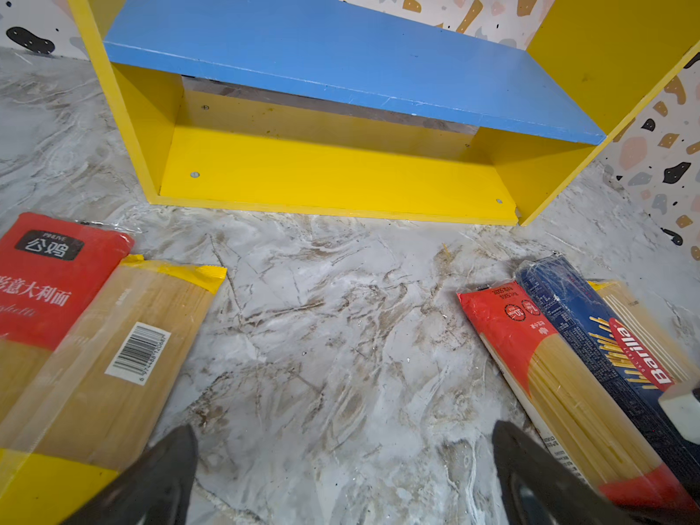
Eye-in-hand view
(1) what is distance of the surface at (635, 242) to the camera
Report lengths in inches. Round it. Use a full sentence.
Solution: From the lens, the surface at (635, 242) is about 20in away.
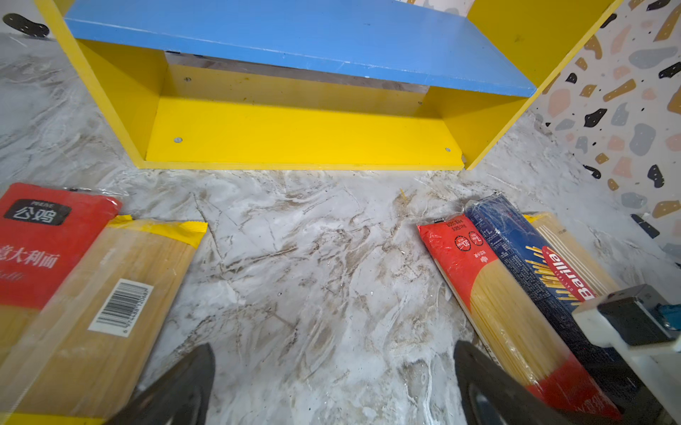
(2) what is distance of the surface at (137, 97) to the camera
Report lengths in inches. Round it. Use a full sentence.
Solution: From the lens, the surface at (137, 97) is about 11in away.
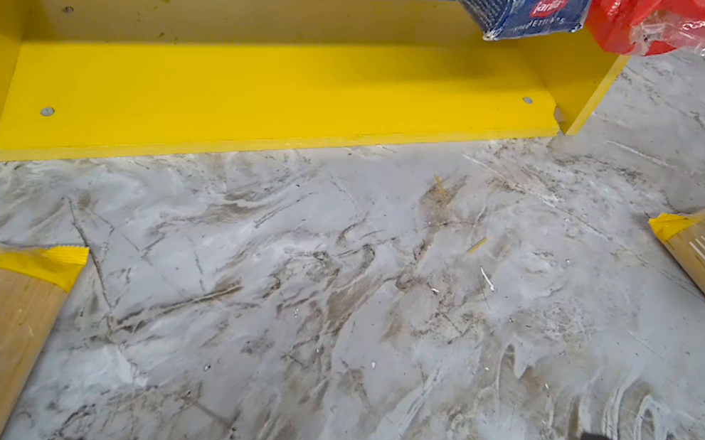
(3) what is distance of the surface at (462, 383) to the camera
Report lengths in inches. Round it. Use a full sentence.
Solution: From the lens, the surface at (462, 383) is about 12in away.
